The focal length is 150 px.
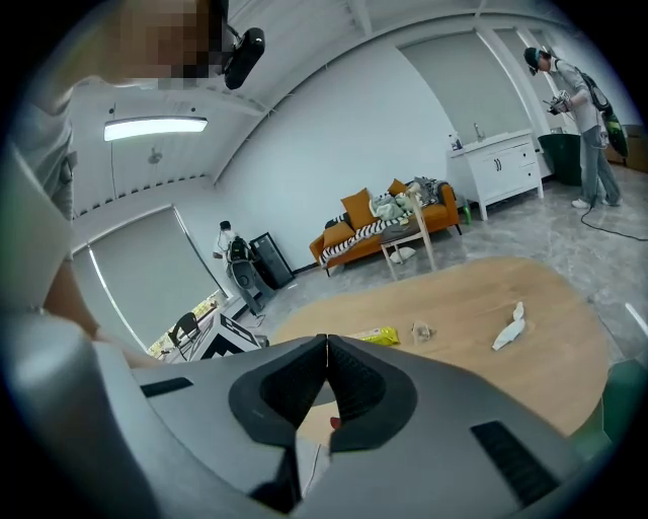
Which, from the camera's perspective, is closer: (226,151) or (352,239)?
(352,239)

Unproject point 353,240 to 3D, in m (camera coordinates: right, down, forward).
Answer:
(0.300, -0.233, 1.718)

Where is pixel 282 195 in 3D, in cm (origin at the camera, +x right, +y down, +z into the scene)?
(-75.6, -111.4, 240.0)

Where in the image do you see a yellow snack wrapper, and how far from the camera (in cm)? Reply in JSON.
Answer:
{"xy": [379, 337], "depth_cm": 33.5}

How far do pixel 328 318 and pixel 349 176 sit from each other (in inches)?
78.55

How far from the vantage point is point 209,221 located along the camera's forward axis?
2.564 meters

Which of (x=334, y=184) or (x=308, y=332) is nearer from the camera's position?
(x=308, y=332)

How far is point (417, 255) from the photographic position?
4.675 ft

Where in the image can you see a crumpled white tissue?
[508, 329]

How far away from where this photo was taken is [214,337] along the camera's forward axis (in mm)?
120

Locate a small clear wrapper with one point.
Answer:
[422,329]

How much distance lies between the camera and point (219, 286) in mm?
2572

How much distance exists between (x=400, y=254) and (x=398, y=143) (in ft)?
4.742

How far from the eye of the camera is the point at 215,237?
260.8 cm

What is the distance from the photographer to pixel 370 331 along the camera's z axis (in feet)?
1.175

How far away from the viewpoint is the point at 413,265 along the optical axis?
4.386 ft

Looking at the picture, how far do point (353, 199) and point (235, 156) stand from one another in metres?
2.482

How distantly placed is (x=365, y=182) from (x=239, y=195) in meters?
2.439

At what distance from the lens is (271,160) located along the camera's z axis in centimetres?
218.8
